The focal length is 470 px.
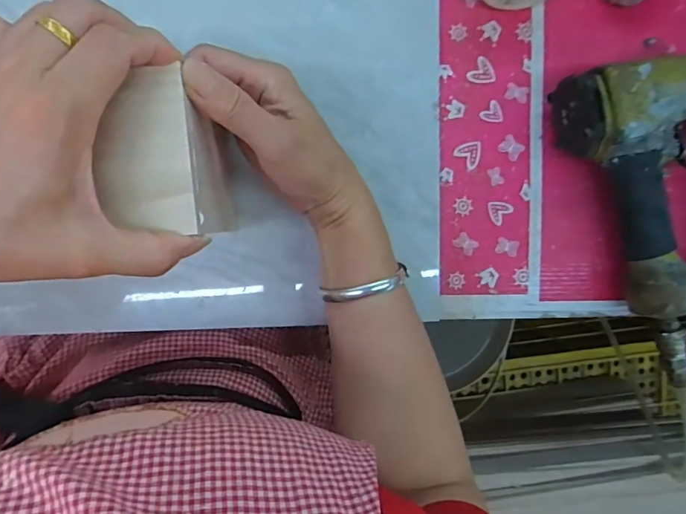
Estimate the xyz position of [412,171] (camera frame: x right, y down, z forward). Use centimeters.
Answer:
(5.4, -6.6, 36.2)

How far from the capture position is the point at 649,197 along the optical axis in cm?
33.7

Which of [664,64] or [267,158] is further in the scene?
[664,64]

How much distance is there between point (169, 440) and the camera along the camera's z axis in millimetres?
215

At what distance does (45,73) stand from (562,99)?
323mm

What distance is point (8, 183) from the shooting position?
0.200 m

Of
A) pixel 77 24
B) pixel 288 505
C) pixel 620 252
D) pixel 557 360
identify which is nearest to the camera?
pixel 288 505

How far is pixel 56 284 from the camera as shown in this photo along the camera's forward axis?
36.8 centimetres

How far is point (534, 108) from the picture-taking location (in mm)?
375

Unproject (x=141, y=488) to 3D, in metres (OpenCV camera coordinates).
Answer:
(-0.079, 0.092, 0.193)

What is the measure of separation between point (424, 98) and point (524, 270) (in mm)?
161

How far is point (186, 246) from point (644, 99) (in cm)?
31.7

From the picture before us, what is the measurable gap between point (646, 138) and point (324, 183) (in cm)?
23.6

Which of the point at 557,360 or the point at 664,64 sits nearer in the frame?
the point at 664,64

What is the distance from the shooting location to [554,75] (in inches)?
14.50

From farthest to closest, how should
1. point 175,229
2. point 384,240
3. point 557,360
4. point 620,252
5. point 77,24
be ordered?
point 557,360
point 620,252
point 384,240
point 175,229
point 77,24

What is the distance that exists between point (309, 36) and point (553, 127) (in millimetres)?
204

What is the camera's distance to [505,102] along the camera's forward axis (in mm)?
374

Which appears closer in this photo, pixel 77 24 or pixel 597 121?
pixel 77 24

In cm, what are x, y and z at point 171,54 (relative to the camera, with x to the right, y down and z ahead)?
(-8.4, -10.0, 23.8)

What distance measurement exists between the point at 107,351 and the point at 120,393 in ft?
0.180

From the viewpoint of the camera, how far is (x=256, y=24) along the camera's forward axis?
0.358m

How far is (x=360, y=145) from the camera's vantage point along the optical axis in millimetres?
363
